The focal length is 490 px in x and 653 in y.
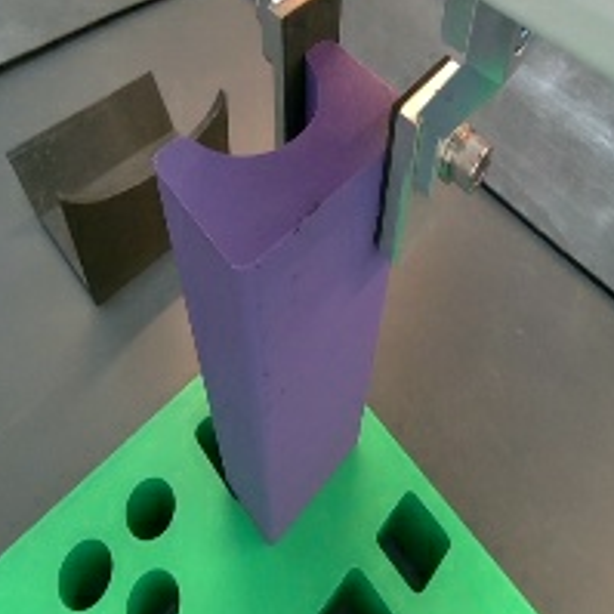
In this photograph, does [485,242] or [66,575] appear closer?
[66,575]

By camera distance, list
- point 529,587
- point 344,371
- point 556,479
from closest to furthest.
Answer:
point 344,371, point 529,587, point 556,479

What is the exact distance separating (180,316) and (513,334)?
0.234 metres

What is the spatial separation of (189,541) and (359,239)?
0.143 m

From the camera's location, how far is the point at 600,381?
329mm

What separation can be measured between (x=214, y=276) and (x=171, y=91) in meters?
0.373

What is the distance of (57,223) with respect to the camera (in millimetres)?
355

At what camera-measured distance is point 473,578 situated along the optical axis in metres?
0.218

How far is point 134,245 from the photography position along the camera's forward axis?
0.330 m

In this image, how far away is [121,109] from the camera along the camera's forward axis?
380mm

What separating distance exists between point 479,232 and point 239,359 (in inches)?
12.05

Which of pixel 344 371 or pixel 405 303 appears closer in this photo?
pixel 344 371

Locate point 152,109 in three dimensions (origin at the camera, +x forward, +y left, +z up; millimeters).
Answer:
(394, 126, 122)

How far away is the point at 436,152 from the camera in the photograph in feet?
0.346

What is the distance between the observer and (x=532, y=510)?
28.5cm

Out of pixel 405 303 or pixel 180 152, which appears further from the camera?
pixel 405 303

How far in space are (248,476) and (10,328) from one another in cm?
22.0

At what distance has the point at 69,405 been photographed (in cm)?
29.8

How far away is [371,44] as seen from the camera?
0.456 metres

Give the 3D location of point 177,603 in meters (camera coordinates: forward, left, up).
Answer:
(0.241, 0.063, -0.108)

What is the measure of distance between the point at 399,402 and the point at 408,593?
111mm

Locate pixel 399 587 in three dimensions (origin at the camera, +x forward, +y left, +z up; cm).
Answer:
(21.5, -4.1, -9.3)

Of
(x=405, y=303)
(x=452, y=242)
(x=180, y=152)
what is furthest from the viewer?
(x=452, y=242)
